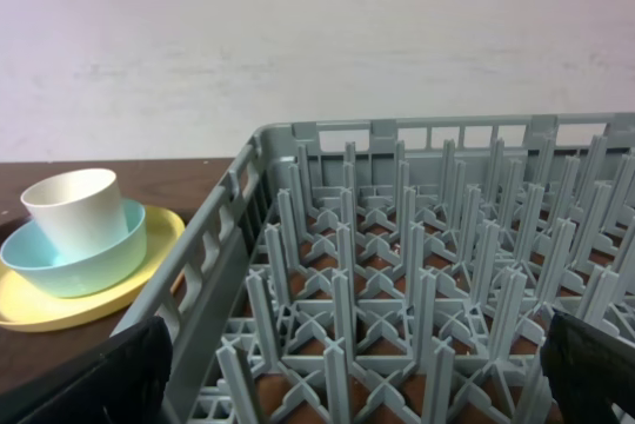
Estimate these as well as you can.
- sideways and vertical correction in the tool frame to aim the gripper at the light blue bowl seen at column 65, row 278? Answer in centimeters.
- 25.0 centimeters left and 12.0 centimeters down
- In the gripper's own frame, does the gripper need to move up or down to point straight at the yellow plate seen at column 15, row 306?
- Down
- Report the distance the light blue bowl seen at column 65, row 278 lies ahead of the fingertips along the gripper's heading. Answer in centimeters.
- 20.1 centimeters
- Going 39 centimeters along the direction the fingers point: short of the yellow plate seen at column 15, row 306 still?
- No
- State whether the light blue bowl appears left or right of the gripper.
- Left
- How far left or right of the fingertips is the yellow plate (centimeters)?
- 30.0 centimeters left
